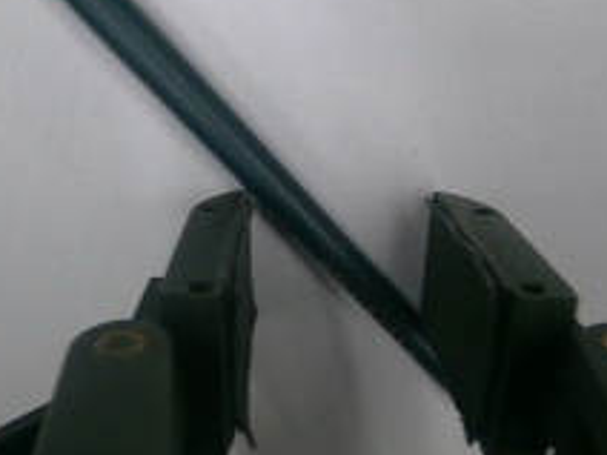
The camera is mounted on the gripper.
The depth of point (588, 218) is 10.8 cm.
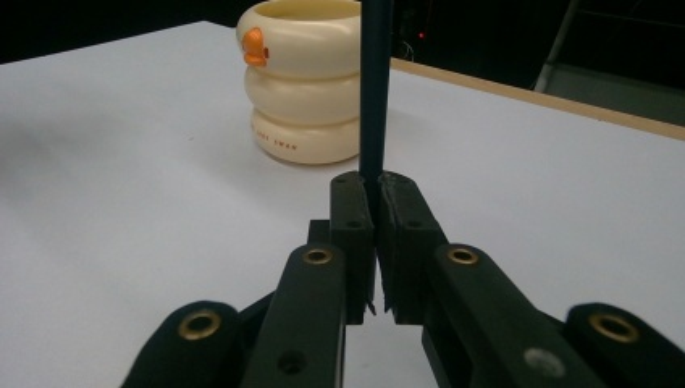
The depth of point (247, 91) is 24.3 cm.
